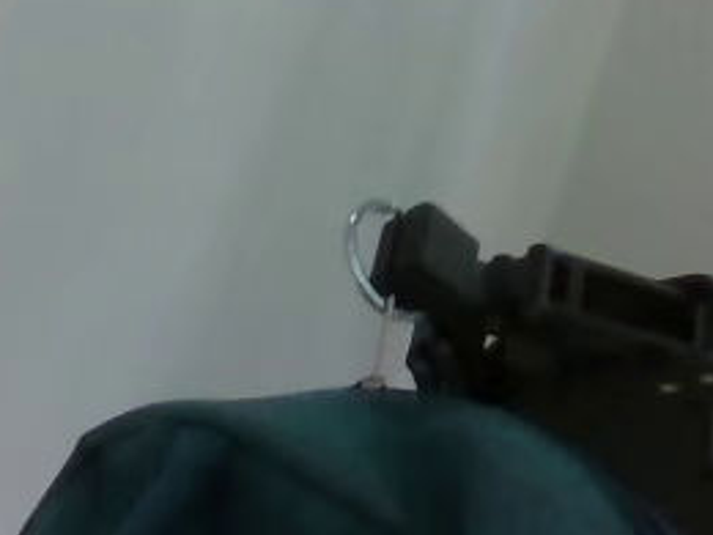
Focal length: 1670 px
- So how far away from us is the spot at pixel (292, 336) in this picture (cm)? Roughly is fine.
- approx. 105 cm
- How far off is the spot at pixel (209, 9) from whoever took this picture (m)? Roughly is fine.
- approx. 0.81 m
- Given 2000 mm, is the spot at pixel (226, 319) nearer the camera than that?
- yes
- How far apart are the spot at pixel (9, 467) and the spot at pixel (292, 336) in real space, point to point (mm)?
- approx. 295 mm
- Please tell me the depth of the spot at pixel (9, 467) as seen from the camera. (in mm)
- approx. 791 mm
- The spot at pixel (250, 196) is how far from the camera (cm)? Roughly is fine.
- approx. 93 cm
